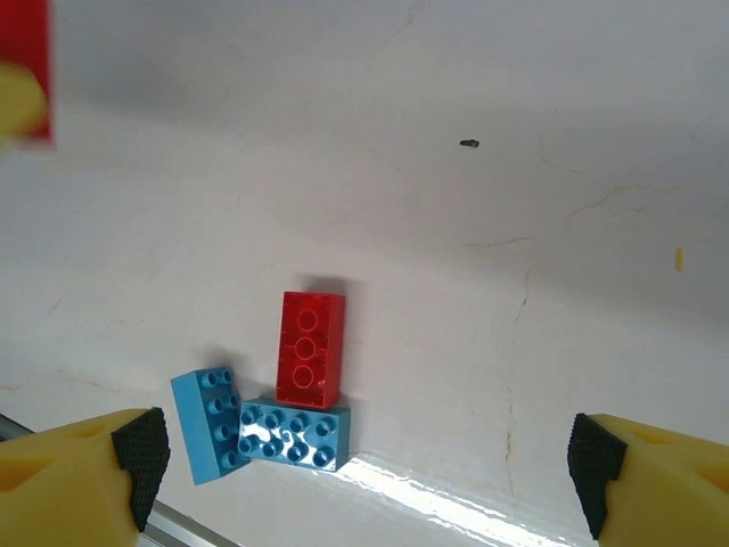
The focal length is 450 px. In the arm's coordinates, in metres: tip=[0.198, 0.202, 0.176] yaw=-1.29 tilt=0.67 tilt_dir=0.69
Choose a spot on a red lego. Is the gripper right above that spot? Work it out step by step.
Red lego: at (312, 318)
Going straight down, the gripper lands at: (457, 373)
Gap right in the picture ~ -0.079 m
Gap up in the picture ~ 0.030 m
Picture right, in the arm's axes = (cos(yaw), sin(yaw)) = (cos(-1.29), sin(-1.29)) = (0.277, -0.961)
Picture up, in the arm's axes = (-sin(yaw), cos(yaw)) = (0.961, 0.277)
Move = gap right * picture right + gap up * picture up = -0.079 * (0.277, -0.961) + 0.030 * (0.961, 0.277) = (0.007, 0.084) m
Goal = tip + move = (0.198, 0.202) + (0.007, 0.084) = (0.205, 0.286) m
Distance to move = sqrt(0.007**2 + 0.084**2) = 0.084 m
Lined up (within 0.02 m)? 0.084 >= 0.02, so no
